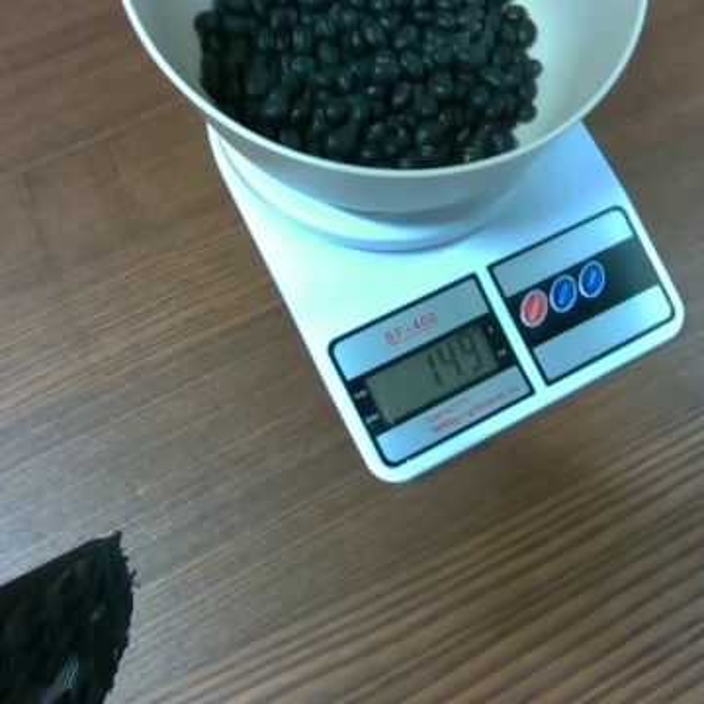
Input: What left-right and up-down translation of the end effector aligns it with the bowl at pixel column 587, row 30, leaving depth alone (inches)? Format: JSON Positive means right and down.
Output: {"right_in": 2.1, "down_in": -3.0}
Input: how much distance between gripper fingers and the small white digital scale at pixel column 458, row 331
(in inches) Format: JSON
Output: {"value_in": 6.6}
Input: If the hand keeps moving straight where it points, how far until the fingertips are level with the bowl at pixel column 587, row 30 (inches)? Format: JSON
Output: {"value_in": 7.5}
